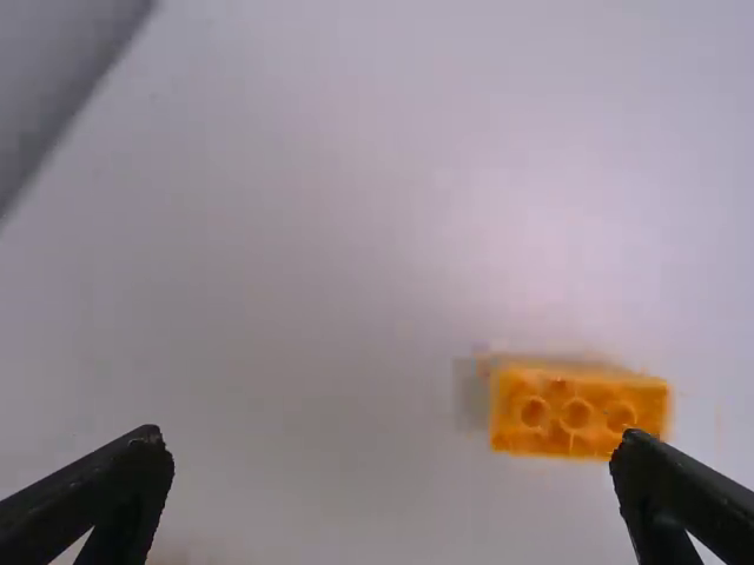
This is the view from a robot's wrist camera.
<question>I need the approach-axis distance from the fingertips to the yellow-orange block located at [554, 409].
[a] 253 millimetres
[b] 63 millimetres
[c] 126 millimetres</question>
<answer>[b]</answer>
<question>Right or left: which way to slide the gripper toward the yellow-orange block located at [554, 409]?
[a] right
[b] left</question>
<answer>[a]</answer>
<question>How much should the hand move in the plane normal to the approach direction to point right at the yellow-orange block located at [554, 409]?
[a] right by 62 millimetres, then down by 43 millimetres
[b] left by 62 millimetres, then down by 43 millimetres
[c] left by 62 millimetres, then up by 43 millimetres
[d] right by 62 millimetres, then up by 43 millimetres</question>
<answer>[a]</answer>
